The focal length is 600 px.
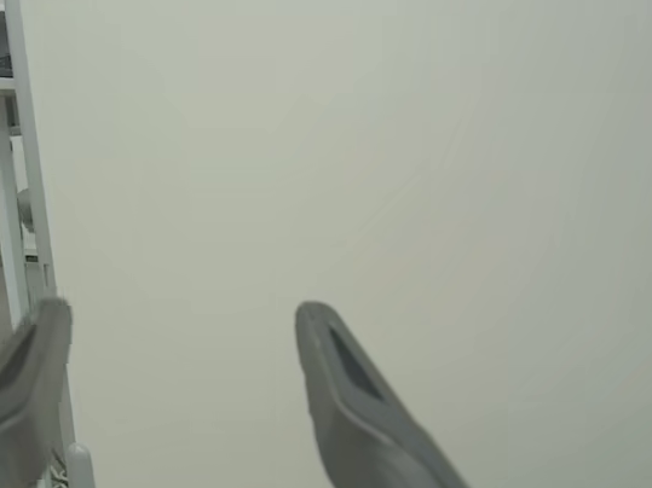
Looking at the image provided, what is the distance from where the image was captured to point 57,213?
0.717 metres

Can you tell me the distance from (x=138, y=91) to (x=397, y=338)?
0.390 metres

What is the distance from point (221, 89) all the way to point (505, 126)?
27.4 centimetres

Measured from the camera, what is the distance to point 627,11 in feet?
1.716

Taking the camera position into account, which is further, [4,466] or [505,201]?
[505,201]

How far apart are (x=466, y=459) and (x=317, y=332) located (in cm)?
57.8

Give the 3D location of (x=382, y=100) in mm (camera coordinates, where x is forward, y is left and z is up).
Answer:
(584, -50, 132)

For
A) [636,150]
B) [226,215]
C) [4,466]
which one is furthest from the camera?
[226,215]

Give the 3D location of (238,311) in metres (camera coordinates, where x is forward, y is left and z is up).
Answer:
(0.667, 0.098, -0.077)

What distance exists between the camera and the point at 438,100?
0.571 metres

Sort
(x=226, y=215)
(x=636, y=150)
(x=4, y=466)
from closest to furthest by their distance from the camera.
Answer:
(x=4, y=466), (x=636, y=150), (x=226, y=215)

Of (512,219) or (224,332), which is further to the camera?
(224,332)

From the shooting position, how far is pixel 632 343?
56.2 centimetres

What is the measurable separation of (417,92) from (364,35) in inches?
2.87

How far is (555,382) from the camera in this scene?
0.586 m

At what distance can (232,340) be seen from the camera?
67.5 centimetres

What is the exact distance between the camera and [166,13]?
62.6 cm

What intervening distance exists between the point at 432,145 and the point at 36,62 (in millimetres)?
477

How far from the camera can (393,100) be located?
1.908 feet

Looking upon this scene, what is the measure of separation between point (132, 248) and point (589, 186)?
1.550ft

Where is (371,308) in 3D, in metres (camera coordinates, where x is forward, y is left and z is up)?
(0.622, -0.045, -0.067)

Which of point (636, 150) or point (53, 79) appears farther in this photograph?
point (53, 79)

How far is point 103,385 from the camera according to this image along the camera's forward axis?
747 mm
